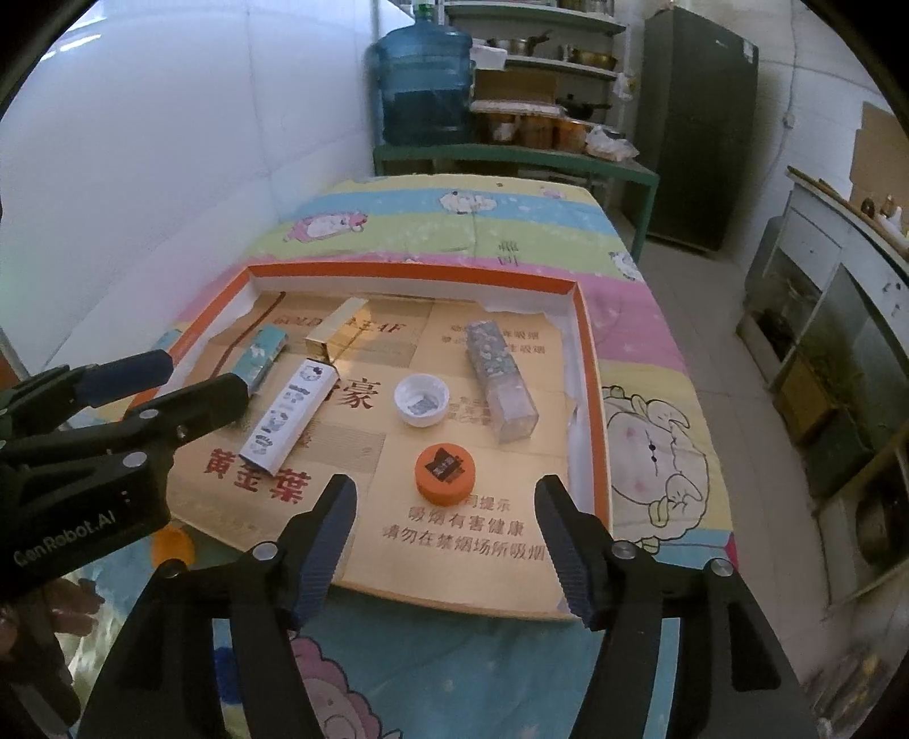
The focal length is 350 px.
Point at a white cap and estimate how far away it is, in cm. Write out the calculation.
Location: (422, 399)
Opposite edges: (393, 400), (449, 400)
Apparent size = 449 - 393 = 56 px
True size ≈ 3.1 cm
Depth = focal length * true size / apparent size = 350 * 3.1 / 56 = 19.4 cm
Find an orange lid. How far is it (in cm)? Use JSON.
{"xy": [174, 546], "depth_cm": 13.5}
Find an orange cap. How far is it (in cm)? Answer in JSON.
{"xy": [445, 466], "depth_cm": 16.7}
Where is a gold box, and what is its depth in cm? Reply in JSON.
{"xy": [336, 330], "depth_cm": 22.4}
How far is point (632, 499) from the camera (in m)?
0.165
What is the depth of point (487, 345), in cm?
21.1
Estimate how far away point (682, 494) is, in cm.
16.3
